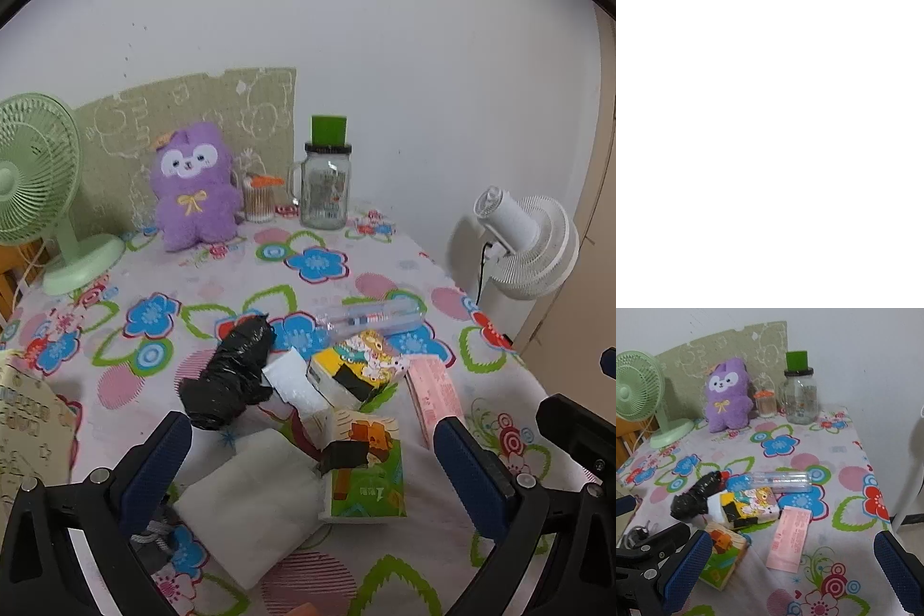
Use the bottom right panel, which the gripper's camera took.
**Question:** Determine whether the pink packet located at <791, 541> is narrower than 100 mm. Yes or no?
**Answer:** yes

